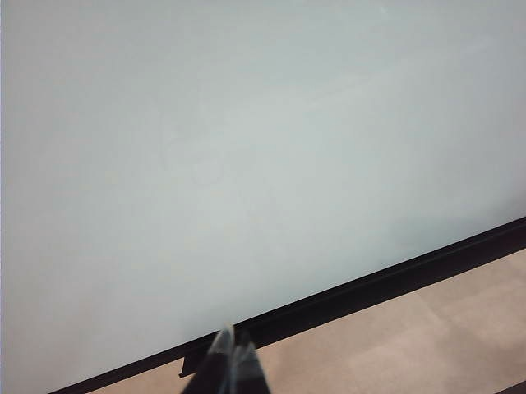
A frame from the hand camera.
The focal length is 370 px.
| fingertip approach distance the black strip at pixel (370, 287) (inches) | 9.6 |
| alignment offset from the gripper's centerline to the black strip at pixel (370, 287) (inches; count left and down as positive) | [-4.6, 8.0] |
